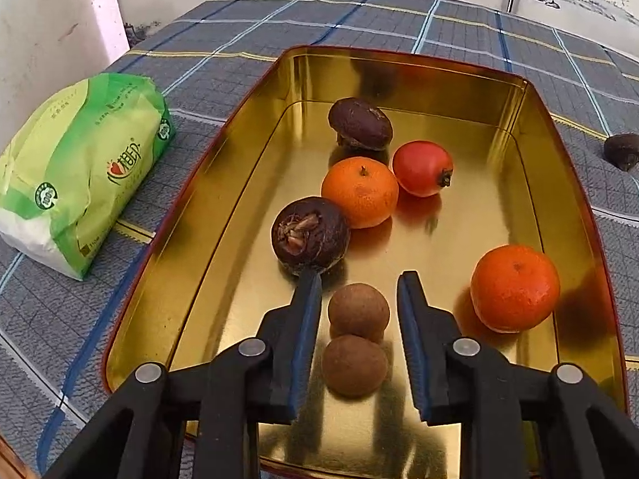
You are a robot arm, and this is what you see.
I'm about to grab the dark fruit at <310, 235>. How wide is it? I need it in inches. Around 1.4 in across.
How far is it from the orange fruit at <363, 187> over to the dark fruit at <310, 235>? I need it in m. Around 0.036 m, point to point.
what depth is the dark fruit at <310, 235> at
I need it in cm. I'd say 14.7 cm.
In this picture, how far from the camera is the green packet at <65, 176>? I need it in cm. 13.9 cm from the camera.
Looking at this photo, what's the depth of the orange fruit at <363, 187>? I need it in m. 0.165 m.
